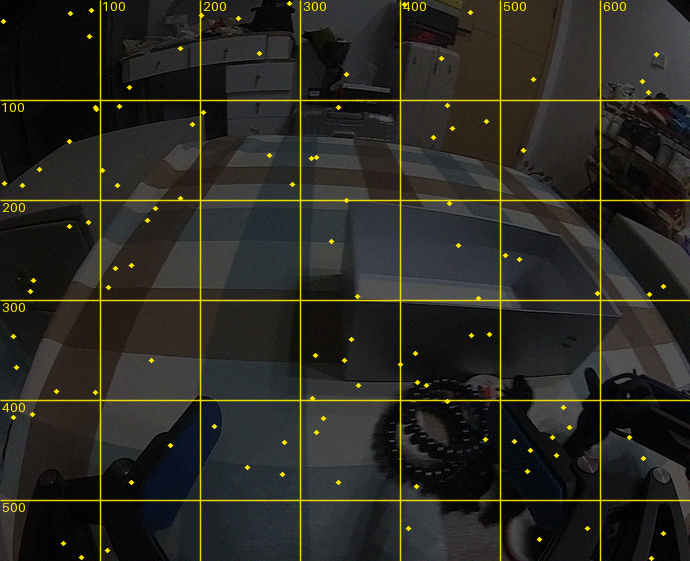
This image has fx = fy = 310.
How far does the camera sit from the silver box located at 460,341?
~155 mm
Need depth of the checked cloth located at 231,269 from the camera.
~236 mm
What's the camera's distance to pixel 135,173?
~319 mm
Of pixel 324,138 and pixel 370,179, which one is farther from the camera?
Pixel 324,138
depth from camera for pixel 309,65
~1573 mm
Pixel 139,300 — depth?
~201 mm
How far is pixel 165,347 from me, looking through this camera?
~174 mm
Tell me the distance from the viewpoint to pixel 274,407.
~155 mm
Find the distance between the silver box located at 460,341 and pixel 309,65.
~1979 mm
